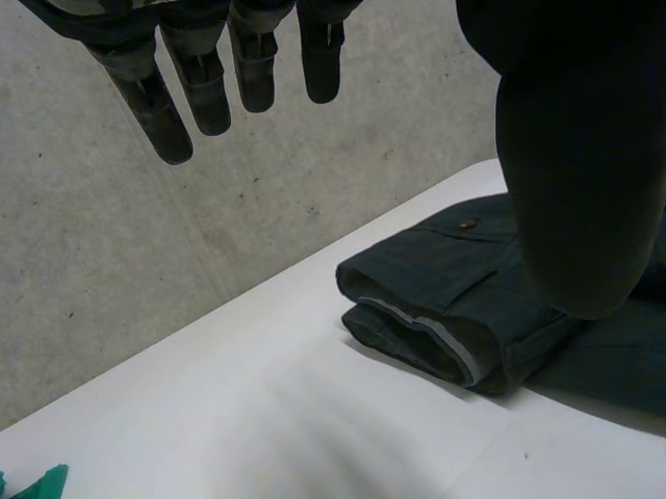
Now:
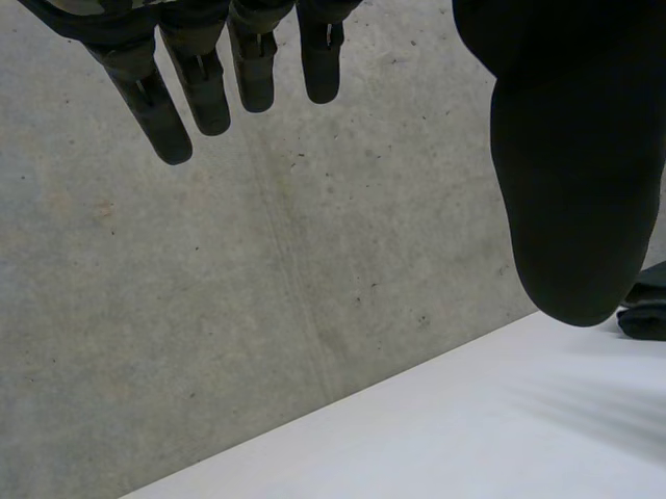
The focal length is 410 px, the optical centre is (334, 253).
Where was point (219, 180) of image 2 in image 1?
[50, 71]
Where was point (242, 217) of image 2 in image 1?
[91, 115]
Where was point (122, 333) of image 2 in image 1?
out of view
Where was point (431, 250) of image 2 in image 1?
[313, 138]
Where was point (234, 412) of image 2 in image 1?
[123, 325]
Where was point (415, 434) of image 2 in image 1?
[298, 310]
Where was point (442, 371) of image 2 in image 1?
[331, 256]
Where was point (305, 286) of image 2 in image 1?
[180, 187]
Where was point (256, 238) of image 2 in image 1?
[113, 138]
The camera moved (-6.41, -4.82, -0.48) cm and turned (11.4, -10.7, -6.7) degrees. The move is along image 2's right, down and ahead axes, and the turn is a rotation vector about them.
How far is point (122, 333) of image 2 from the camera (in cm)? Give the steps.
Match in image 1: out of view, so can't triangulate
Depth by eye ≈ 60.9 cm
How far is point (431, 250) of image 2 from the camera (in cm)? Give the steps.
Match in image 1: (313, 138)
Lens distortion: small
Without the rotation = (313, 138) rotated by (-11.4, 10.7, 6.7) degrees = (398, 225)
Parallax in x = 398 - 431 = -33 px
Pixels from centre = 398 - 334 = 64 px
Depth = (focal length * move right - pixels from centre * move ahead) / parallax = (410 * (-6.41) - 64 * (-0.48)) / (-33) = (-2628.1 - (-30.72)) / (-33) = -2597.38 / (-33) = 78.7 cm
